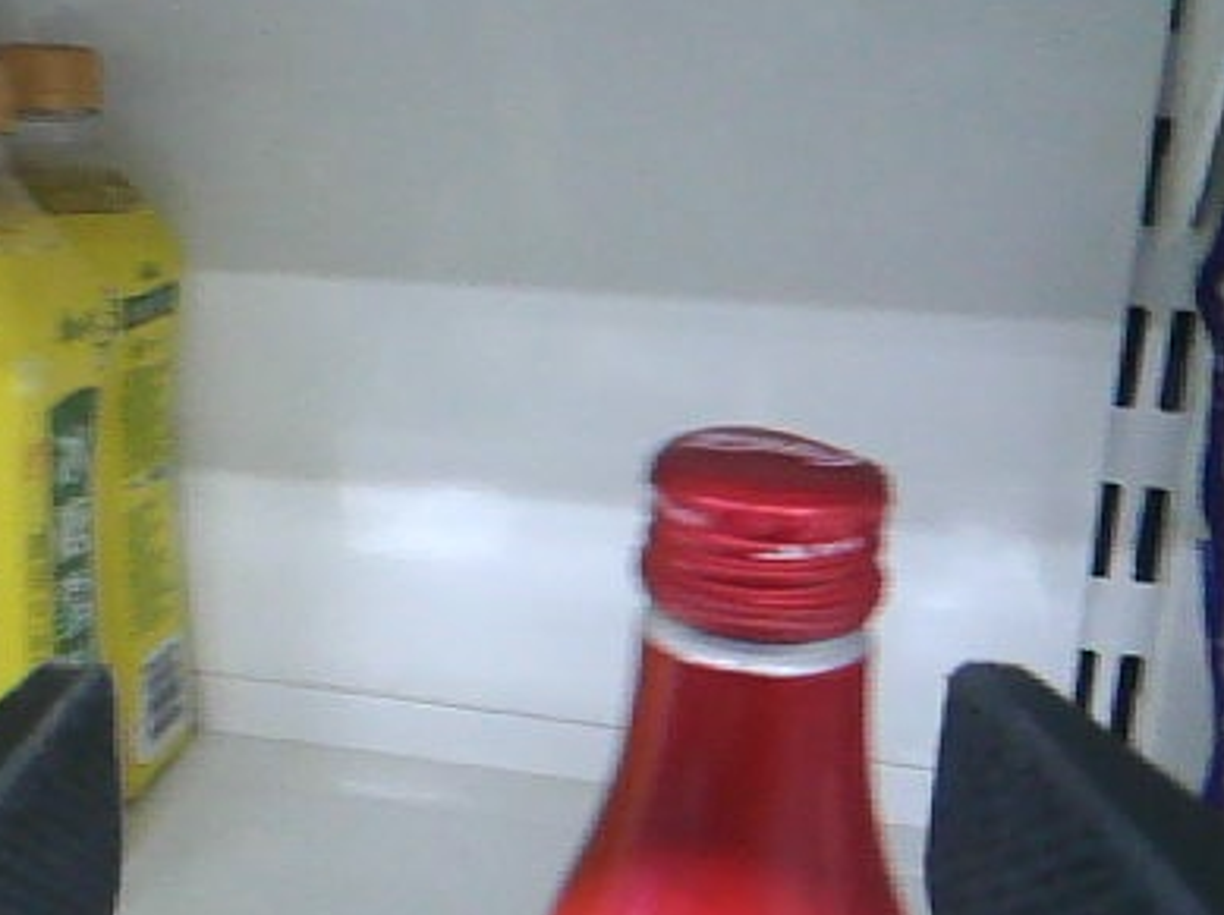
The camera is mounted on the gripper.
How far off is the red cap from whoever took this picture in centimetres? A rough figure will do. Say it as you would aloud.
sixteen centimetres
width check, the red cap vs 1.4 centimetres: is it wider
yes
